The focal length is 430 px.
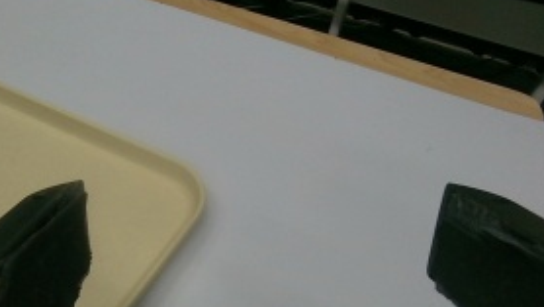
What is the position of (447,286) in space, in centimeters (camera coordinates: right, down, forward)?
(3.6, 2.8, 9.1)

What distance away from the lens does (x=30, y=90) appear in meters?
0.300

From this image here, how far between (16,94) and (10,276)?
0.260 metres

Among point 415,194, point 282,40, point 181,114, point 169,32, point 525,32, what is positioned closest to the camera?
point 415,194

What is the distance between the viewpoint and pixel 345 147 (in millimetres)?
315

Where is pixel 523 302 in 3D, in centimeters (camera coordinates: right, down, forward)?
(4.1, 2.5, 7.4)

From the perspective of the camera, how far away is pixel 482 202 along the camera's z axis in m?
0.085

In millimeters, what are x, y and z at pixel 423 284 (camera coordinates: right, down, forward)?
(80, 70, 232)

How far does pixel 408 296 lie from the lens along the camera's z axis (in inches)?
8.82

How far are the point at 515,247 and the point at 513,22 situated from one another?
1.621 meters

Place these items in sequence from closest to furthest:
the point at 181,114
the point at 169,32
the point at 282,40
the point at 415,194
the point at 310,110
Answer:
the point at 415,194 → the point at 181,114 → the point at 310,110 → the point at 169,32 → the point at 282,40

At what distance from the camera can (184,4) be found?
0.511m

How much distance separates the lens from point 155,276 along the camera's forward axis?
19.6 centimetres

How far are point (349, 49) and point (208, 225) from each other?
0.321m

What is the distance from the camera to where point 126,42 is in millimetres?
382

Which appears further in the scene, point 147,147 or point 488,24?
point 488,24

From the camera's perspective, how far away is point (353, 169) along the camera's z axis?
0.297m

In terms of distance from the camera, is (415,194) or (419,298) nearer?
(419,298)

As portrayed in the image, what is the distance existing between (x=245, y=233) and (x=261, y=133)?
95 millimetres

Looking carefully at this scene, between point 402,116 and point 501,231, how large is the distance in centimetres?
29.3

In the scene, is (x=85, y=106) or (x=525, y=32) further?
(x=525, y=32)

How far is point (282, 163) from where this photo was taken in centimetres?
28.8

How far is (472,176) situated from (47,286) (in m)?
0.302
